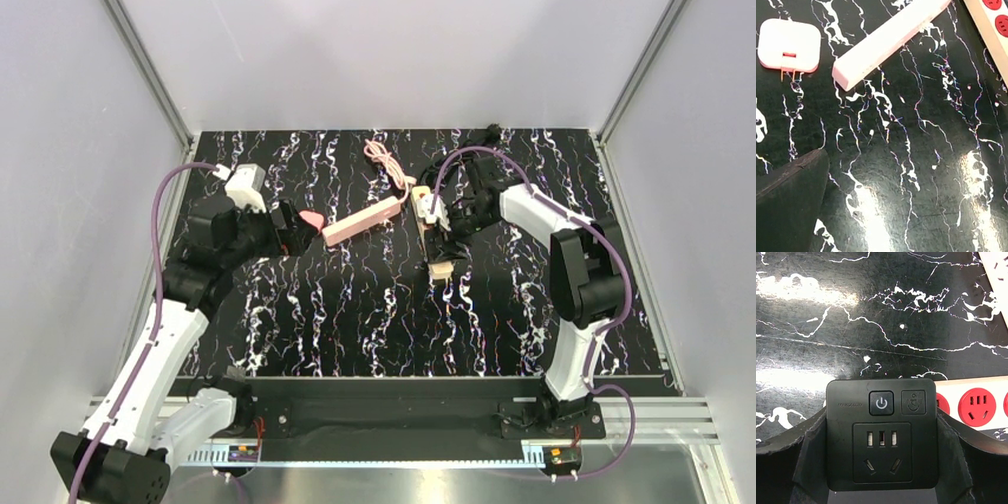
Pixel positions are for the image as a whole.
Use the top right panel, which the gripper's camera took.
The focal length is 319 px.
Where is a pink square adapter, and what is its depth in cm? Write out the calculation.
Pixel: (788, 45)
Opposite edges: (786, 71), (791, 20)
Apparent size = sqrt((791 - 786)^2 + (71 - 20)^2) = 51 px
True size: about 6.0 cm
Distance from the camera = focal length * true size / apparent size = 319 * 6.0 / 51 = 37.5 cm
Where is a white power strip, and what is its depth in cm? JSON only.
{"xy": [992, 2], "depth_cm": 46.4}
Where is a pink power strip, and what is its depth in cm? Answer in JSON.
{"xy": [895, 36], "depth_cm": 37.9}
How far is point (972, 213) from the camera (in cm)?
41.0
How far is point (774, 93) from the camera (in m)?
0.356
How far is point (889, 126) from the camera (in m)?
0.396
